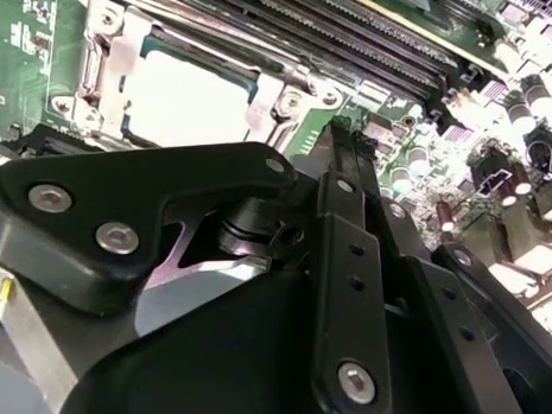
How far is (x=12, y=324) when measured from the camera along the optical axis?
2.96 inches

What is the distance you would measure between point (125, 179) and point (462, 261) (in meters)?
0.081

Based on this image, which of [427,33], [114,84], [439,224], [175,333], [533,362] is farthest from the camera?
[439,224]

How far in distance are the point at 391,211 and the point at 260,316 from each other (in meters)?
0.057

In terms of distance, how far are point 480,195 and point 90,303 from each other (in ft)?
0.575

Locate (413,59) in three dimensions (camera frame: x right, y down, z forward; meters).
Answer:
(0.047, -0.050, 0.155)

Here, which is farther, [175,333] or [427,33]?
[427,33]

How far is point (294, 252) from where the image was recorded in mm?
106

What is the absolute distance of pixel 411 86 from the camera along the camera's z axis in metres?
0.162

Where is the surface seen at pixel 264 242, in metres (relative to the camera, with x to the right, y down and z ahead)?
(-0.003, 0.008, 0.111)

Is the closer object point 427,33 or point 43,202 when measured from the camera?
point 43,202

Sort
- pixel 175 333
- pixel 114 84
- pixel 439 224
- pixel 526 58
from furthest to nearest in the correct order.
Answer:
1. pixel 439 224
2. pixel 114 84
3. pixel 526 58
4. pixel 175 333

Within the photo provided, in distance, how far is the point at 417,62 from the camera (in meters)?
0.155

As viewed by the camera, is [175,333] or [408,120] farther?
[408,120]

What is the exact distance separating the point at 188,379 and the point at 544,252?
6.61 inches

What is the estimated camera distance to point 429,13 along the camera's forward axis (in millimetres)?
125

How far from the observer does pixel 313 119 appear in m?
0.184

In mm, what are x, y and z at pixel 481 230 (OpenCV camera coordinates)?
(92, 11, 207)

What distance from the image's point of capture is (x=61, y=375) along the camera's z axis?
0.067 m

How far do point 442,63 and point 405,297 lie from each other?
0.097 meters

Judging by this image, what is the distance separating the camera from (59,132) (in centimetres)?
20.7

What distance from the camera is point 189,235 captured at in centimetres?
10.0

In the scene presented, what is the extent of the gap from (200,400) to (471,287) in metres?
0.072
